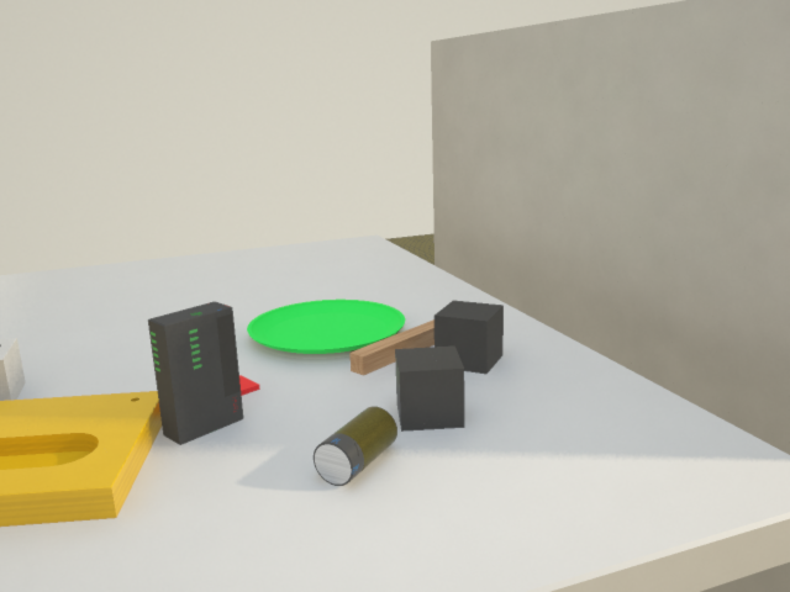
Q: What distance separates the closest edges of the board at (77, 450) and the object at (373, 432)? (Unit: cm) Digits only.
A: 10.1
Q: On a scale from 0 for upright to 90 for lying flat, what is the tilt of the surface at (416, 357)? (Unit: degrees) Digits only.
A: 90
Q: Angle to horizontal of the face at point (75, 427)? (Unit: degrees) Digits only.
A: 1
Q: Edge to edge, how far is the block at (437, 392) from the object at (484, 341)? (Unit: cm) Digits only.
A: 5.2
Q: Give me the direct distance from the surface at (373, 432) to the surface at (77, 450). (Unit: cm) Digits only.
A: 17.8
